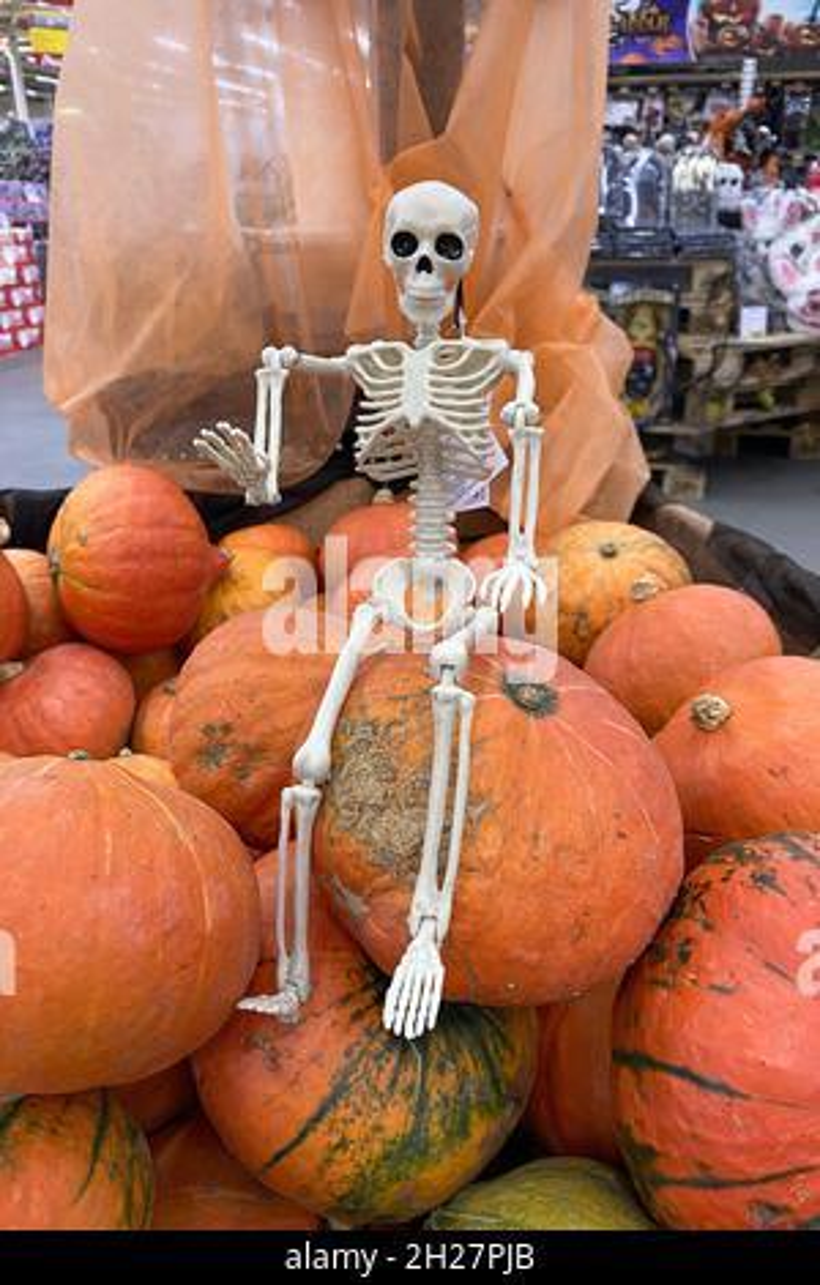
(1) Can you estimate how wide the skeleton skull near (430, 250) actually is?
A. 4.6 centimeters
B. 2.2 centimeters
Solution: A.
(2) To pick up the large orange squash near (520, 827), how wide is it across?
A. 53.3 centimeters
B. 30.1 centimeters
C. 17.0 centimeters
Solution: C.
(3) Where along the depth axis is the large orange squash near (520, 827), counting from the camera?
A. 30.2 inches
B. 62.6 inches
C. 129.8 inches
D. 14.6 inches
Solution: A.
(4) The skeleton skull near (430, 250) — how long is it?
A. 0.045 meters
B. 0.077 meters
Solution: B.
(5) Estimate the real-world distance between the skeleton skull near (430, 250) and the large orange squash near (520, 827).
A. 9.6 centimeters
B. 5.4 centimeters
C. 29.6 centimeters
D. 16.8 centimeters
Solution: C.
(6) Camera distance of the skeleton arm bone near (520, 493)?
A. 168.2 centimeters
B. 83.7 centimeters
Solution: B.
